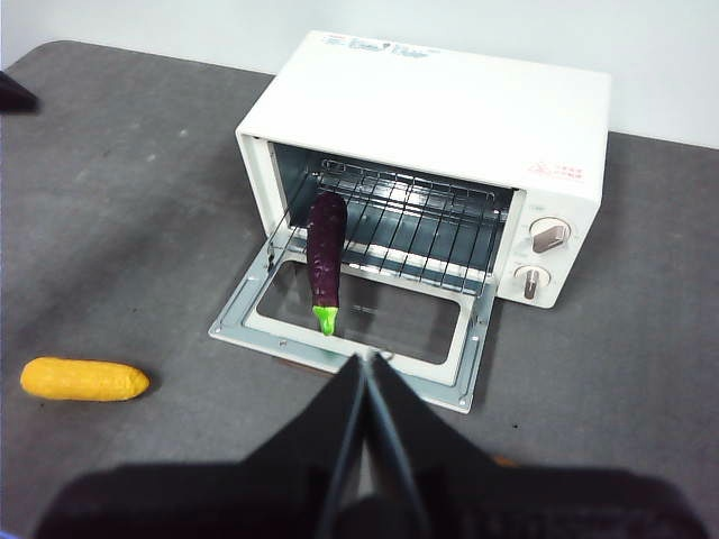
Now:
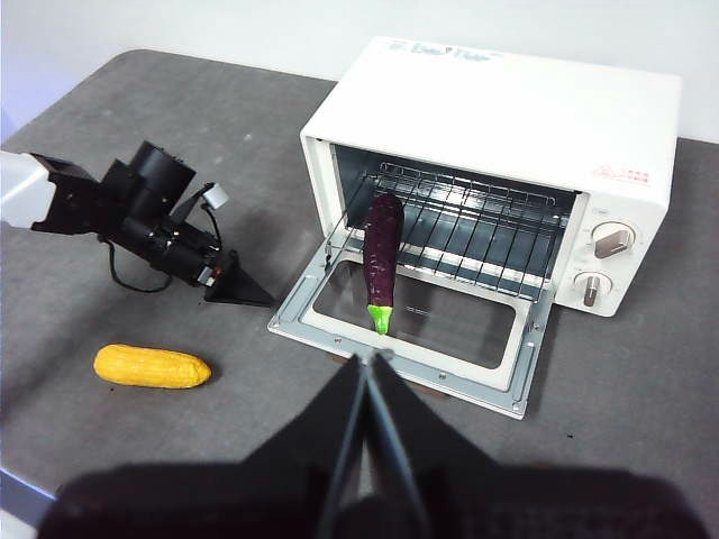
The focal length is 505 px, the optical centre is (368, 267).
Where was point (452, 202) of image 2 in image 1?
[395, 199]
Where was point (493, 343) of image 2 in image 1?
[439, 338]
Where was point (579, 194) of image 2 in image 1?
[516, 191]
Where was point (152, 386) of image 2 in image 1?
[85, 401]
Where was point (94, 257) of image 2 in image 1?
[19, 265]
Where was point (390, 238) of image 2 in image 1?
[334, 237]
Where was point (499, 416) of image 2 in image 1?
[446, 410]
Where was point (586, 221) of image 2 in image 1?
[524, 217]
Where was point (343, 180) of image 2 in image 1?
[284, 178]
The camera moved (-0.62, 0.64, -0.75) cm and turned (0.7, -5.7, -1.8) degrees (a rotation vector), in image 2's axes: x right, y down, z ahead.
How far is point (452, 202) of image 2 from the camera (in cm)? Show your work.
Same point in image 1: (395, 199)
Lens distortion: small
Corrected for the turn = (395, 199) rotated by (-0.7, 5.7, 1.8) degrees = (448, 206)
Parallax in x = 448 - 452 = -4 px, too small to triangulate
Depth ≈ 68.3 cm
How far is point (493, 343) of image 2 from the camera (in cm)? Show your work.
Same point in image 1: (439, 338)
Lens distortion: small
Corrected for the turn = (439, 338) rotated by (-0.7, 5.7, 1.8) degrees = (489, 349)
Parallax in y = 349 - 343 = 6 px, too small to triangulate
Depth ≈ 58.9 cm
